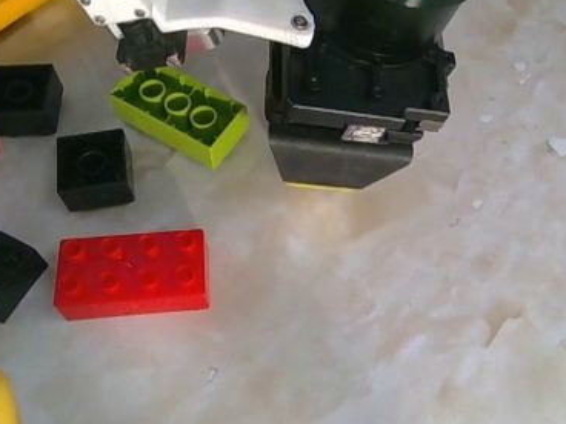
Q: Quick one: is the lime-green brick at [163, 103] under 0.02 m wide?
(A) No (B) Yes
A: A
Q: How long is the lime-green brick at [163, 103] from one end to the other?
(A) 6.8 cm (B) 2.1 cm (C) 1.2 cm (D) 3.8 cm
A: A
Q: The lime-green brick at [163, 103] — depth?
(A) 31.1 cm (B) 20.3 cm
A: A
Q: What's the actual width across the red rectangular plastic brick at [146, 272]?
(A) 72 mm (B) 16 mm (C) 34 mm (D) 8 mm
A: C
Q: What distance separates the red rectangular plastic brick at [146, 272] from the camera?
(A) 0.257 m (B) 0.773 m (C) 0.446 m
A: A
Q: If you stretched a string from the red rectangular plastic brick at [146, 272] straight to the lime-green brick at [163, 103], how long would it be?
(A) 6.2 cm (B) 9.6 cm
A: B
